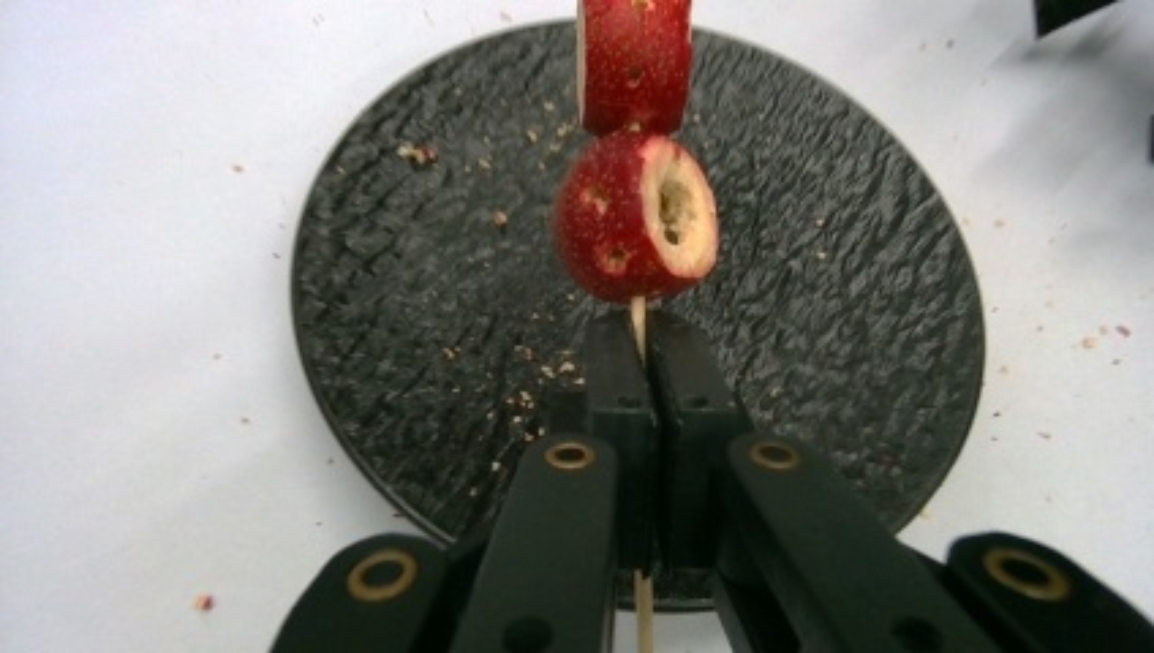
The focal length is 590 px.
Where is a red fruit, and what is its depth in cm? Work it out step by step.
Pixel: (635, 216)
Endpoints: (626, 131), (642, 296)
Span in pixels = sqrt((642 - 626)^2 + (296 - 131)^2) = 166 px
Real span ≈ 2.4 cm
Depth = focal length * real span / span in pixels = 590 * 2.4 / 166 = 8.5 cm
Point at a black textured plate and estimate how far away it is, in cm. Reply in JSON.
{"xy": [442, 308], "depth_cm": 17.6}
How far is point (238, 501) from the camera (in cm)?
15.9
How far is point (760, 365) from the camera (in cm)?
18.0
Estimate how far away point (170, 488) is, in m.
0.16
